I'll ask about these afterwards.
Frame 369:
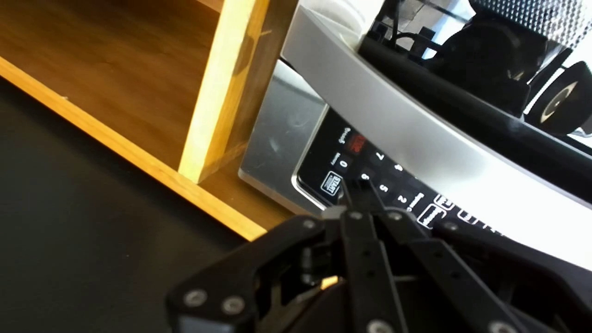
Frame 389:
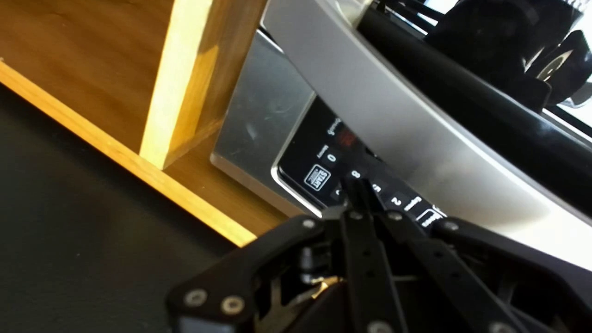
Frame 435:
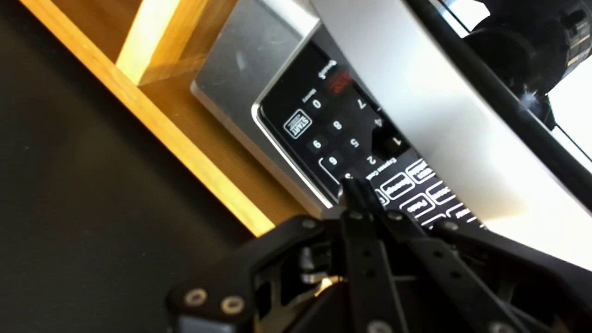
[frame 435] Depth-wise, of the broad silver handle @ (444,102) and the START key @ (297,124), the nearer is the broad silver handle.
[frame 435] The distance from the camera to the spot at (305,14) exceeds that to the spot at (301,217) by 2.0 inches.
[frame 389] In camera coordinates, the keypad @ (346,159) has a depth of 7.6 inches.
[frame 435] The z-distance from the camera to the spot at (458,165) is 5.1 inches.
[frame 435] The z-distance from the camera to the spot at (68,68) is 9.0 inches.
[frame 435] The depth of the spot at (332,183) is 8.4 inches.
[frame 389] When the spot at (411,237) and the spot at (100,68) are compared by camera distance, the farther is the spot at (100,68).
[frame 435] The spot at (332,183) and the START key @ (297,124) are 1.7 inches apart.
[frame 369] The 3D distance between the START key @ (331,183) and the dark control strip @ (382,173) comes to 1.5 inches.
